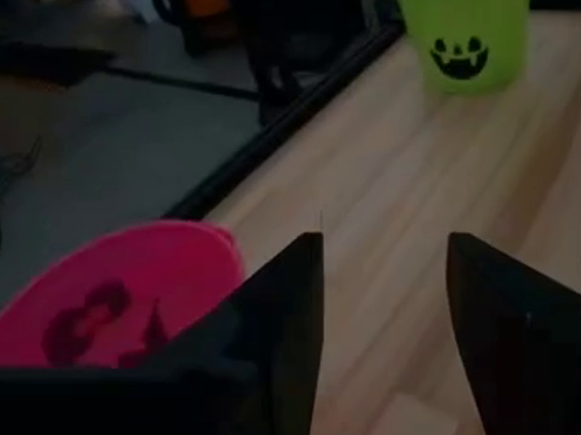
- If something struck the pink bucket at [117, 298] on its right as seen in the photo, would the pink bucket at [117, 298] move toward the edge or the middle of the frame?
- the edge
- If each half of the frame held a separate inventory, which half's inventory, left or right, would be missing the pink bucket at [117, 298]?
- right
